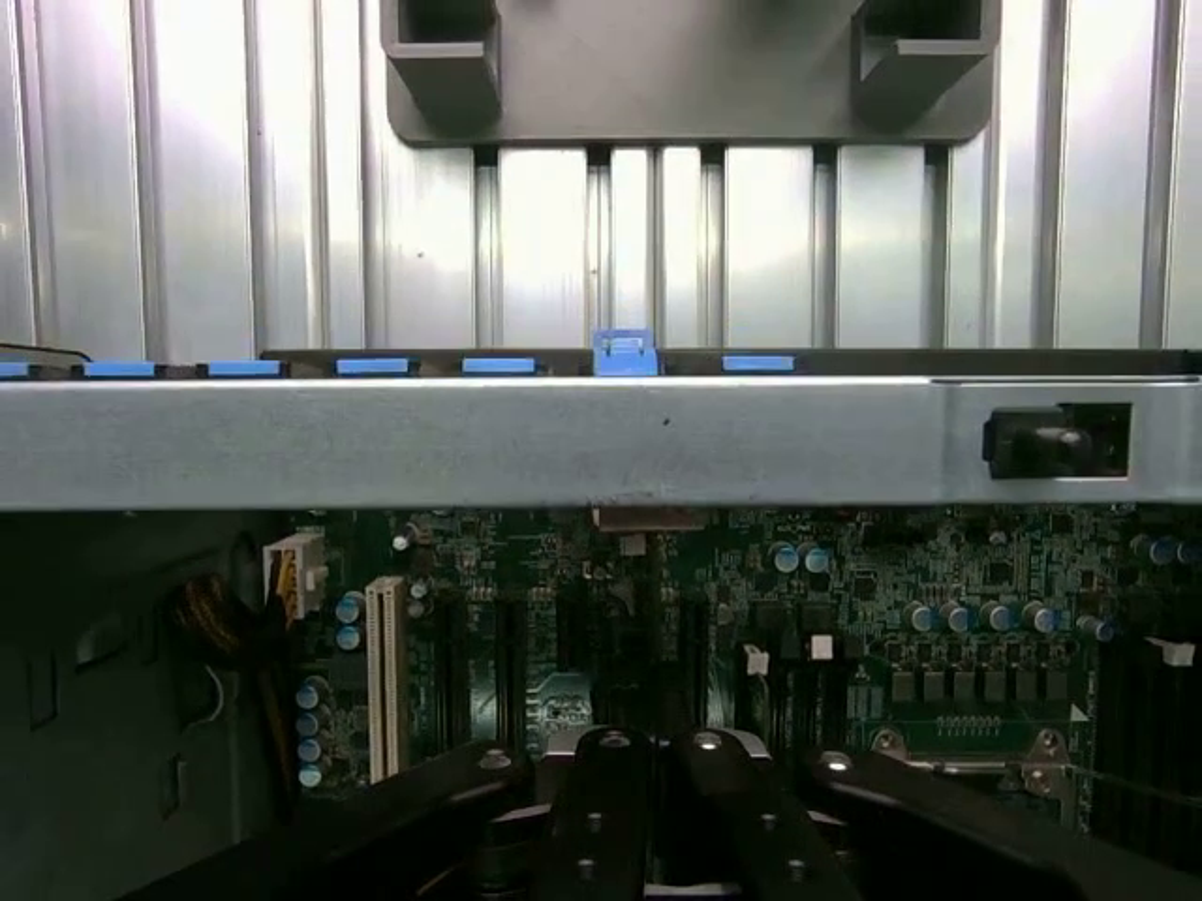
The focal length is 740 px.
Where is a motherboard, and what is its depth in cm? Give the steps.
Location: (932, 637)
Edges: (293, 668), (1097, 668)
Size in pixels = 1097 - 293 = 804 px
Actual size ~ 27.5 cm
Depth = focal length * actual size / size in pixels = 740 * 27.5 / 804 = 25.3 cm
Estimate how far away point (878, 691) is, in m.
0.25
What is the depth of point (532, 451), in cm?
9.6
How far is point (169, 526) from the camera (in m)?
0.19
